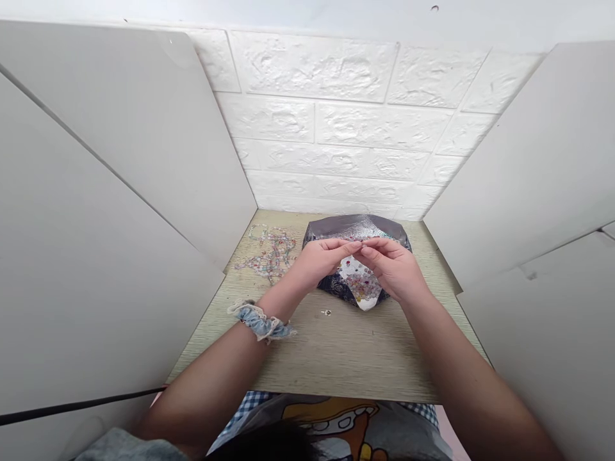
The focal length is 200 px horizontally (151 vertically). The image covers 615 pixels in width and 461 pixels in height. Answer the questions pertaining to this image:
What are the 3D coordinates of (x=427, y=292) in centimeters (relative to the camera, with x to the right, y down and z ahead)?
(14.2, 9.8, 22.9)

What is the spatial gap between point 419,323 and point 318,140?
374 millimetres

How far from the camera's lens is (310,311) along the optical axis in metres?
0.313

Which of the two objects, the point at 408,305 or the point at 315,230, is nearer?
the point at 408,305

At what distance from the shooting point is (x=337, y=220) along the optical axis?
0.415 meters

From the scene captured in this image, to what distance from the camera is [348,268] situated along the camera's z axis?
14.50 inches

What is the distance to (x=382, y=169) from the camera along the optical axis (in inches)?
14.31

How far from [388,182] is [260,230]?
29.2cm

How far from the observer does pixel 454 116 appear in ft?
0.886

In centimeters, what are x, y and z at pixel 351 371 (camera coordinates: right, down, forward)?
(5.6, 23.6, 25.1)

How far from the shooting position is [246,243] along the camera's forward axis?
42.0 centimetres

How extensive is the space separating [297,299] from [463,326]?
268mm

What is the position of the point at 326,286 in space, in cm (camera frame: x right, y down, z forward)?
(3.1, 11.9, 32.6)

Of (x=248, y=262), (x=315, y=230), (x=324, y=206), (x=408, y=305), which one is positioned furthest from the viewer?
(x=324, y=206)

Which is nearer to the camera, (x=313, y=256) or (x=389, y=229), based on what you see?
(x=313, y=256)

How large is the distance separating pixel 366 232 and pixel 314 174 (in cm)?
18.7

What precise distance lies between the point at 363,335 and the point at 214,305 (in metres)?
0.229

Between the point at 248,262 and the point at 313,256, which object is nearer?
the point at 313,256

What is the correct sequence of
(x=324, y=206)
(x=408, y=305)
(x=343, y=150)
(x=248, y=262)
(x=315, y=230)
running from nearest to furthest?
(x=408, y=305) < (x=343, y=150) < (x=248, y=262) < (x=315, y=230) < (x=324, y=206)

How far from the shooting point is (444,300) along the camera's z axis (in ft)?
1.065

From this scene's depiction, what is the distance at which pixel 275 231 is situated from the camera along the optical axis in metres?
0.445

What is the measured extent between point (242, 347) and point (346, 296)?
0.160 m

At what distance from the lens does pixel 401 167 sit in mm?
354
